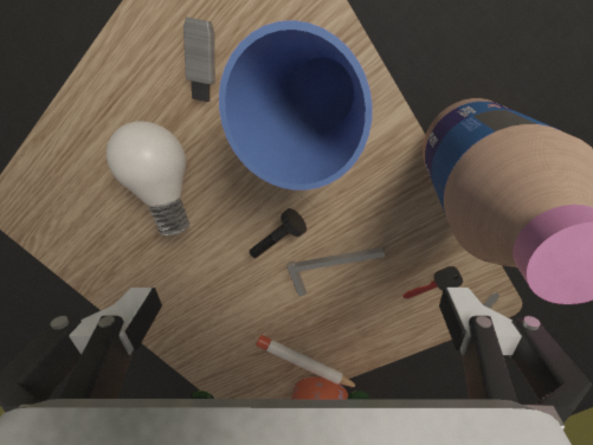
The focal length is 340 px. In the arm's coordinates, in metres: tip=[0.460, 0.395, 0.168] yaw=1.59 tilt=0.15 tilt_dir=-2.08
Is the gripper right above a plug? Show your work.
Plug: pixel (199, 57)
Spot straight below the gripper: (340, 171)
Gap right in the picture ≈ -0.096 m
Gap up in the picture ≈ 0.076 m
Picture right, in the arm's axes = (cos(yaw), sin(yaw)) = (cos(1.59), sin(1.59)) = (-0.019, 1.000)
Picture up, in the arm's axes = (-sin(yaw), cos(yaw)) = (-1.000, -0.019)
Move = gap right × picture right + gap up × picture up = -0.096 × (-0.019, 1.000) + 0.076 × (-1.000, -0.019) = (-0.074, -0.097) m
New position = tip + move = (0.460, 0.395) + (-0.074, -0.097) = (0.386, 0.298) m
Distance to move = √((-0.074)² + (-0.097)²) = 0.122 m
Lined up (within 0.02 m)? 0.122 ≥ 0.02, so no
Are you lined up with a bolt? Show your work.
Bolt: pixel (289, 225)
Spot straight below the gripper: (340, 171)
Gap right in the picture ≈ -0.037 m
Gap up in the picture ≈ -0.037 m
Picture right, in the arm's axes = (cos(yaw), sin(yaw)) = (cos(1.59), sin(1.59)) = (-0.019, 1.000)
Picture up, in the arm's axes = (-sin(yaw), cos(yaw)) = (-1.000, -0.019)
Move = gap right × picture right + gap up × picture up = -0.037 × (-0.019, 1.000) + (-0.037) × (-1.000, -0.019) = (0.038, -0.036) m
New position = tip + move = (0.460, 0.395) + (0.038, -0.036) = (0.498, 0.359) m
Distance to move = √(0.038² + (-0.036)²) = 0.052 m
Lined up (within 0.02 m)? 0.052 ≥ 0.02, so no
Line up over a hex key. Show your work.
Hex key: pixel (328, 262)
Spot straight below the gripper: (340, 171)
Gap right in the picture ≈ -0.007 m
Gap up in the picture ≈ -0.078 m
Picture right, in the arm's axes = (cos(yaw), sin(yaw)) = (cos(1.59), sin(1.59)) = (-0.019, 1.000)
Picture up, in the arm's axes = (-sin(yaw), cos(yaw)) = (-1.000, -0.019)
Move = gap right × picture right + gap up × picture up = -0.007 × (-0.019, 1.000) + (-0.078) × (-1.000, -0.019) = (0.078, -0.006) m
New position = tip + move = (0.460, 0.395) + (0.078, -0.006) = (0.538, 0.389) m
Distance to move = √(0.078² + (-0.006)²) = 0.078 m
Lined up before moving (within 0.02 m)? 0.078 ≥ 0.02, so no
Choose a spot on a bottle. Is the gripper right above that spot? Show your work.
Bottle: pixel (527, 200)
Spot straight below the gripper: (340, 171)
Gap right in the picture ≈ 0.078 m
Gap up in the picture ≈ 0.035 m (measured parallel to the ground, though from here the point appears below the landing spot)
Picture right, in the arm's axes = (cos(yaw), sin(yaw)) = (cos(1.59), sin(1.59)) = (-0.019, 1.000)
Picture up, in the arm's axes = (-sin(yaw), cos(yaw)) = (-1.000, -0.019)
Move = gap right × picture right + gap up × picture up = 0.078 × (-0.019, 1.000) + 0.035 × (-1.000, -0.019) = (-0.036, 0.077) m
New position = tip + move = (0.460, 0.395) + (-0.036, 0.077) = (0.424, 0.472) m
Distance to move = √((-0.036)² + 0.077²) = 0.085 m
Lined up (within 0.02 m)? 0.085 ≥ 0.02, so no
